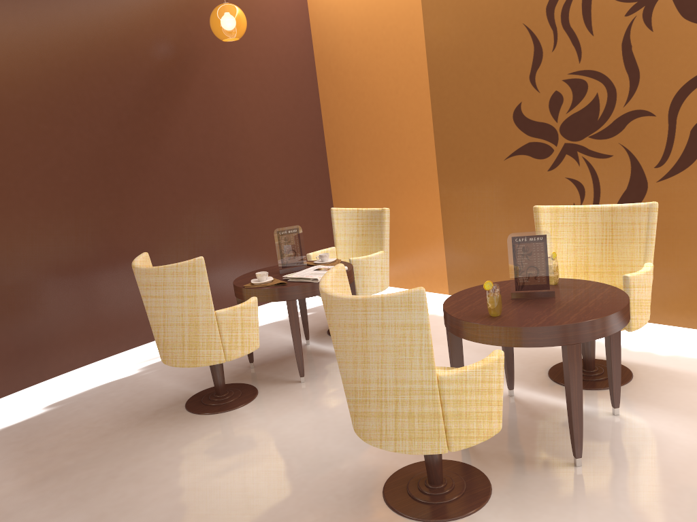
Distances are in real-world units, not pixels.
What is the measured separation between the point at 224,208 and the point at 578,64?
127 inches

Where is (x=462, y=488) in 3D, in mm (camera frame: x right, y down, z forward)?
(494, 987, 2617)

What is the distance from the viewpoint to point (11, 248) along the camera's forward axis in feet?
14.0

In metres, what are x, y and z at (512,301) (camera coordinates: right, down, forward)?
(0.81, 0.20, 2.99)

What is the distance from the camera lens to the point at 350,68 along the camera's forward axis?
583cm

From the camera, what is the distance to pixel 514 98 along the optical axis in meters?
4.55

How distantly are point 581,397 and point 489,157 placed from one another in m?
2.63

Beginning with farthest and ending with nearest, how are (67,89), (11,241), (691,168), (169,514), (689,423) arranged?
(67,89), (11,241), (691,168), (689,423), (169,514)

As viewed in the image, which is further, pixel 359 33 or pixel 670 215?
pixel 359 33

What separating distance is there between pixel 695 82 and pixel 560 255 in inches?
50.6

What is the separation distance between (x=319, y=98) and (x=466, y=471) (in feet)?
14.7

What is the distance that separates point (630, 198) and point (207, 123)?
3.56 meters

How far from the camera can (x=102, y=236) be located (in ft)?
15.8

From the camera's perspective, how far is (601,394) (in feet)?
11.1

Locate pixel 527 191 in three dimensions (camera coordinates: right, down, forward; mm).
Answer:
(1377, -536, 4633)

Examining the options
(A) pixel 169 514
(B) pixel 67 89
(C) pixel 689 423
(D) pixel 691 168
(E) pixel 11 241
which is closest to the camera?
(A) pixel 169 514

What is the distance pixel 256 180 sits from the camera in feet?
19.2

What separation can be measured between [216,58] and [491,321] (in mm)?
3936

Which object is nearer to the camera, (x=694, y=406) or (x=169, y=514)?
(x=169, y=514)

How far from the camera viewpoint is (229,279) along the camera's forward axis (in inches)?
224

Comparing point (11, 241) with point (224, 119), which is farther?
point (224, 119)

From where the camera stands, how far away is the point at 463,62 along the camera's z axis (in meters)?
4.83

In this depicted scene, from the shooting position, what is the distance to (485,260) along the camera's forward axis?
5.09m
